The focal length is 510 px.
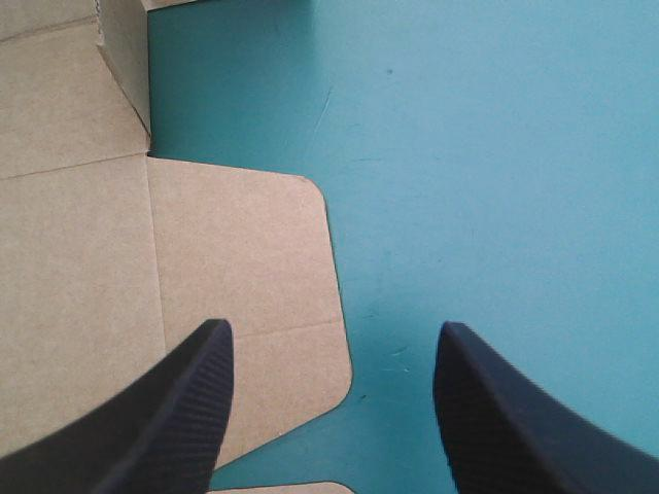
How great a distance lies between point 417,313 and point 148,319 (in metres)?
0.143

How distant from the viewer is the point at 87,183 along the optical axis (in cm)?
29.4

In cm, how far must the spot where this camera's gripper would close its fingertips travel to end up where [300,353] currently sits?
14.6

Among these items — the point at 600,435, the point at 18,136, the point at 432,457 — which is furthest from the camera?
the point at 18,136

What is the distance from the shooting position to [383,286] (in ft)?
0.880

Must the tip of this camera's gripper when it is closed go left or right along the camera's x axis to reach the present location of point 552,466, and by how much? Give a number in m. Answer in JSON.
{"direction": "right", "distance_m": 0.027}

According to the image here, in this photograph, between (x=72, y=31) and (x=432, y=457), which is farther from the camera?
(x=72, y=31)

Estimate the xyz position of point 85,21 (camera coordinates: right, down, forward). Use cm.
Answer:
(-15.0, -12.5, 31.8)

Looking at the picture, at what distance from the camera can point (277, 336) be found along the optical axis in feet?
0.873

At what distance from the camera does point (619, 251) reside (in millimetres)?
261

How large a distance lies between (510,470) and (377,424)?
0.188 m

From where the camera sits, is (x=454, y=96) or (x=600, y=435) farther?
(x=454, y=96)

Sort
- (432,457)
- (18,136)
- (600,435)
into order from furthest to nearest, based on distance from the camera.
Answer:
1. (18,136)
2. (432,457)
3. (600,435)

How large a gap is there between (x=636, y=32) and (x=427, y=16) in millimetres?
114

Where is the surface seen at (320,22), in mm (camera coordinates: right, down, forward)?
(-5, -120, 305)

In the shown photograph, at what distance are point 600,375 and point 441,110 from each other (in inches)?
6.21

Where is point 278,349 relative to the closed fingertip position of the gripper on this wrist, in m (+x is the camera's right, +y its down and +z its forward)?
(-0.027, 0.033, 0.142)

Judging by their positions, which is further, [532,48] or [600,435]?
[532,48]

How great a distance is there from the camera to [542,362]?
0.253m

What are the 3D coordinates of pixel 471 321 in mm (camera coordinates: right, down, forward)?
(73, 50, 260)

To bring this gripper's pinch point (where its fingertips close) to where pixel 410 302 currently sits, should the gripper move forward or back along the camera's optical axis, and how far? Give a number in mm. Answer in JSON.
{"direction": "forward", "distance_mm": 143}

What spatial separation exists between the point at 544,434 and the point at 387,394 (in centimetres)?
19.0

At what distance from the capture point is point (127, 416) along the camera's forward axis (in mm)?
78

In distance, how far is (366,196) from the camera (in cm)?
27.9

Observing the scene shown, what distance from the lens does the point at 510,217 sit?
0.884 feet

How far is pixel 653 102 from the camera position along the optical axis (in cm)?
27.5

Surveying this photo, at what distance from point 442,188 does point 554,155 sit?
0.202 feet
